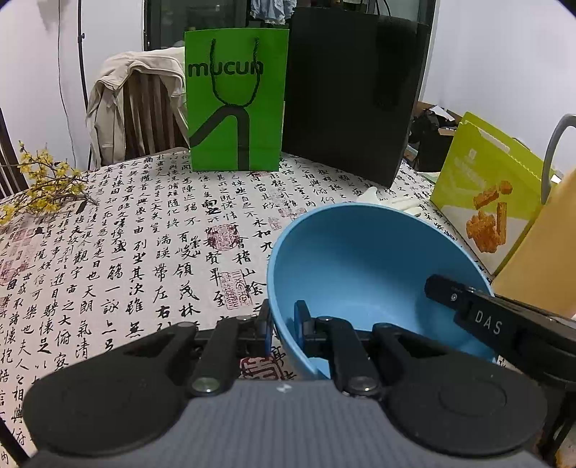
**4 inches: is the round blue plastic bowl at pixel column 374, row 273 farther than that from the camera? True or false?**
true

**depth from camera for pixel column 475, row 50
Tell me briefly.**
Around 61.5 inches.

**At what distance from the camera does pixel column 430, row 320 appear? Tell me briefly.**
7.1 inches, roughly.

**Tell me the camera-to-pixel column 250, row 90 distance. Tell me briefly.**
I'd estimate 16.1 inches.

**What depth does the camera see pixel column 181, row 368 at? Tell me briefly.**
Maybe 2.8 inches.

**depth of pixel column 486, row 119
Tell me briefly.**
That's 70.8 inches.

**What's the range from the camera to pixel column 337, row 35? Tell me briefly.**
15.1 inches.

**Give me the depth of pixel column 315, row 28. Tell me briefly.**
Maybe 15.4 inches.

